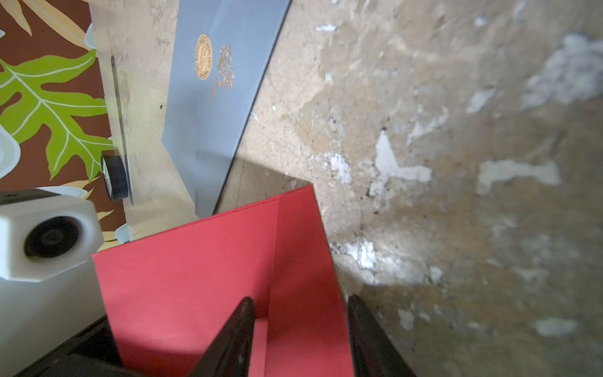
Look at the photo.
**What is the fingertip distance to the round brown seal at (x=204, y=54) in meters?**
roughly 0.155 m

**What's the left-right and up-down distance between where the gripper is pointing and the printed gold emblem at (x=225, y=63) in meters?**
left 0.047 m, up 0.093 m

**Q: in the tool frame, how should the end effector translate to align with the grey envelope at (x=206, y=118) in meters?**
left 0.069 m, up 0.061 m

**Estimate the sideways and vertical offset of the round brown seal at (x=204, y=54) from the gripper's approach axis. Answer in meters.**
left 0.065 m, up 0.099 m

